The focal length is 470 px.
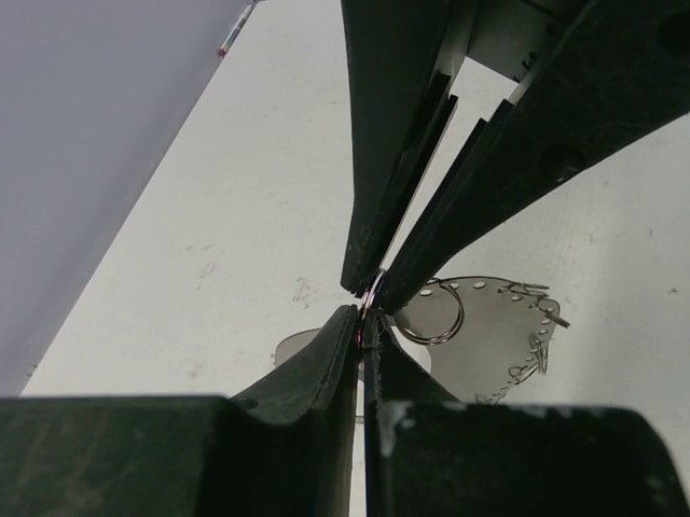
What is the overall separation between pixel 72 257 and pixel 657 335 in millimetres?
702

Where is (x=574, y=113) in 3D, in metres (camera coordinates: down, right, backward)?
(-0.023, 0.037, -0.072)

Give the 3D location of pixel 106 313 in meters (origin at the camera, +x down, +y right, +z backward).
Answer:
(0.069, -0.295, -0.599)

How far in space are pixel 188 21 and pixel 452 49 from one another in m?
0.83

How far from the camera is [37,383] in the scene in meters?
0.59

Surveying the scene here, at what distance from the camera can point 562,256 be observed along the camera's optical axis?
362mm

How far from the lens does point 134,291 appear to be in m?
0.60

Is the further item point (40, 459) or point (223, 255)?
point (223, 255)

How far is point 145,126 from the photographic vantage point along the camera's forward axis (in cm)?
74.7

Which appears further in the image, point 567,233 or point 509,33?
point 567,233

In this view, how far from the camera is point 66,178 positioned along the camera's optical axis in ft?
2.15

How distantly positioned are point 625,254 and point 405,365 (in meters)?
0.32

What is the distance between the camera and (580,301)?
0.34 metres

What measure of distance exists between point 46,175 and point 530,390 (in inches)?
25.21

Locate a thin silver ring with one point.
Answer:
(373, 289)

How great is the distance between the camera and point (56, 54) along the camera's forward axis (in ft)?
2.06

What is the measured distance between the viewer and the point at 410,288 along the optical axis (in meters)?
0.13
